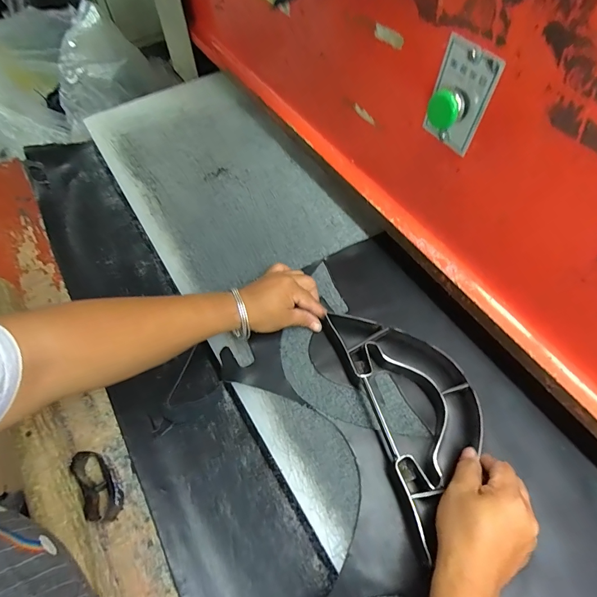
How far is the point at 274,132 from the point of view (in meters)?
0.672

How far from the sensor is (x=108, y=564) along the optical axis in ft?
1.238

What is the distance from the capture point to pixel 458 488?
0.339m

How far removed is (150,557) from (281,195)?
0.508m

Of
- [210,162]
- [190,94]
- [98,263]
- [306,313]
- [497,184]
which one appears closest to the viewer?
[497,184]

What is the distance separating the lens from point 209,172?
0.631 metres

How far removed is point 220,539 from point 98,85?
0.859 m

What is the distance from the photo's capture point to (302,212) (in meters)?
0.592

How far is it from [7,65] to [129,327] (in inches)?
32.66

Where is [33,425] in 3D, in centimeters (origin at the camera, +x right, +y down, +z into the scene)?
(-29.6, 14.1, 40.9)

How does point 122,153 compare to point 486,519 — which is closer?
point 486,519

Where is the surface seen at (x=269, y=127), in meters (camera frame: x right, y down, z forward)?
(-0.054, -0.317, 0.680)

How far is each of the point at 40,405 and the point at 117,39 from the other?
0.847 metres

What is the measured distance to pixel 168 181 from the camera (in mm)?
622

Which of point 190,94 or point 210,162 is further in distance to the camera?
point 190,94

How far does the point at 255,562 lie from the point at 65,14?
3.599 feet

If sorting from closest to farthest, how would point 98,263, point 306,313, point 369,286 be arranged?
point 306,313 → point 369,286 → point 98,263

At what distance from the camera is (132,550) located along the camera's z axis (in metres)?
0.385

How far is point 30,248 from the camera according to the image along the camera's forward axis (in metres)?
0.565

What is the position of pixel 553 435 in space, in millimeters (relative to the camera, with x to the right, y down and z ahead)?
(298, 160, 429)

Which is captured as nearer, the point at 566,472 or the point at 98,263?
the point at 566,472

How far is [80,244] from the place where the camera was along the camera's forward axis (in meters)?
0.592

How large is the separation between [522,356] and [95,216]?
25.92 inches
